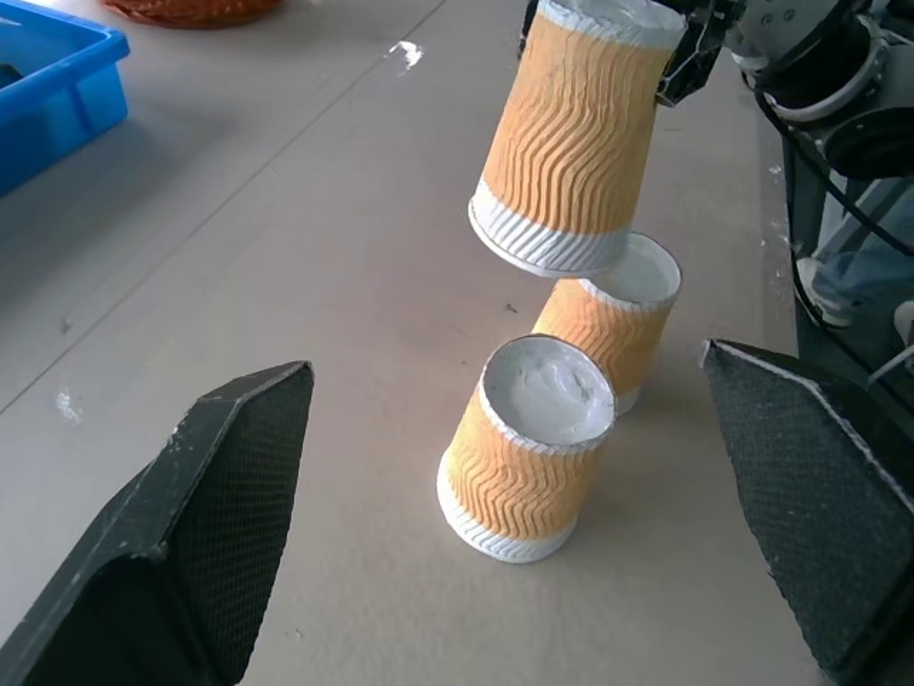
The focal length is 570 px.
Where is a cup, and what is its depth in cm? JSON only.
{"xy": [519, 465], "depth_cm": 20.9}
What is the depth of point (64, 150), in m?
0.402
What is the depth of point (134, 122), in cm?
43.7
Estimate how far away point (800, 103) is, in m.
0.328
